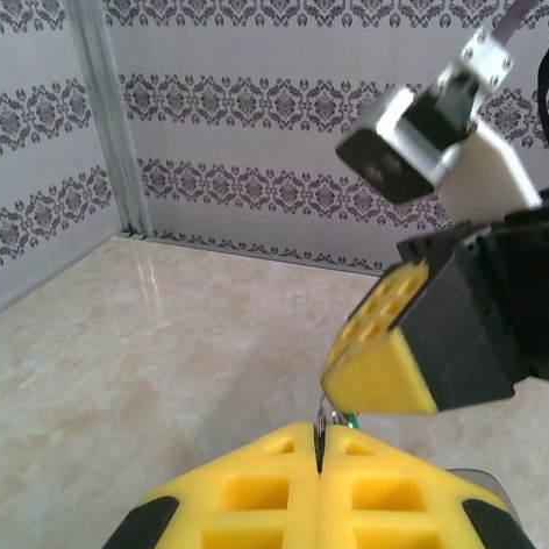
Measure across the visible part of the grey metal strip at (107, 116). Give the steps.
True size ≈ 5.0 cm
Endpoints: (94, 120), (126, 112)
Size in the image = √((126 − 94)² + (120 − 112)²) = 33 px
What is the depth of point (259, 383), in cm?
46.8
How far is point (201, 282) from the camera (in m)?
0.63
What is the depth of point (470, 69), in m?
0.17
